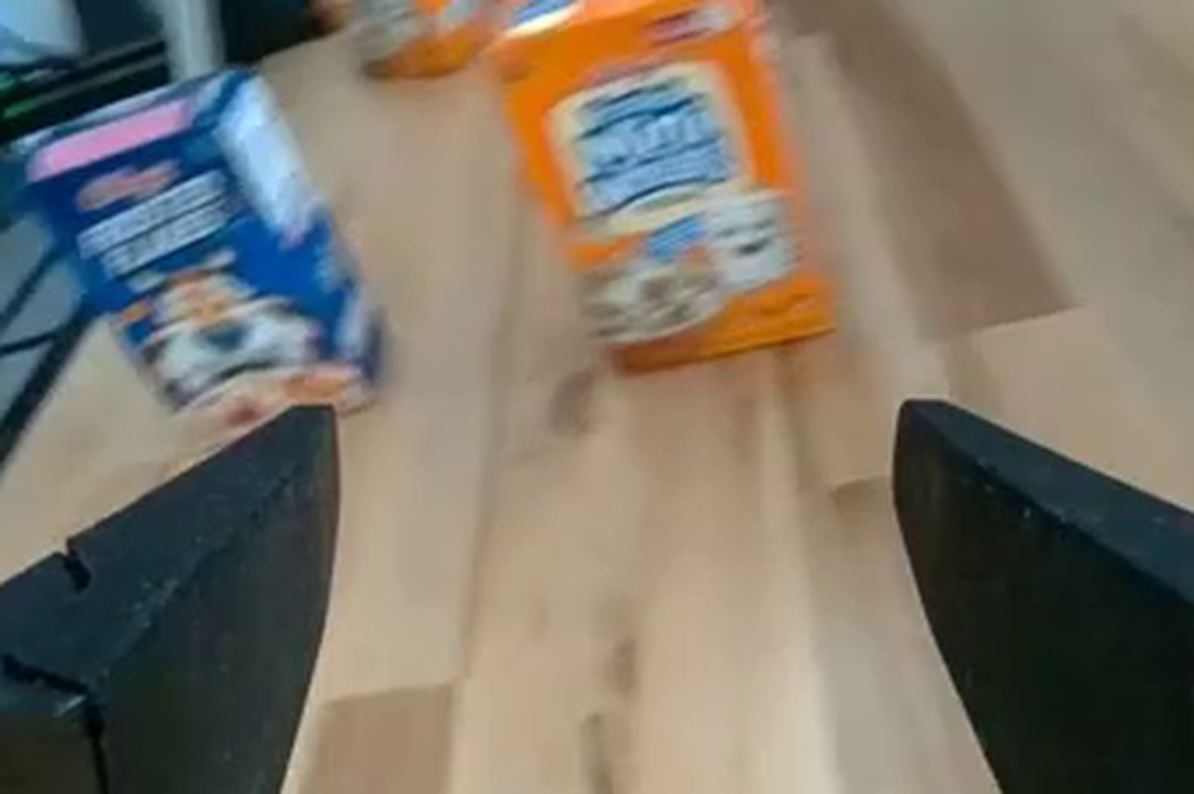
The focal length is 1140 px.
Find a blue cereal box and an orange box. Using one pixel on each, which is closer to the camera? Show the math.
Blue cereal box: at (169, 187), depth ≈ 36.2 cm
Orange box: at (628, 54), depth ≈ 30.8 cm
Compare the depths: 30.8 < 36.2
Answer: orange box
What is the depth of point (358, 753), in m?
0.289
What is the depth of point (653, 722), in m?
0.267
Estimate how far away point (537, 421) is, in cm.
37.2
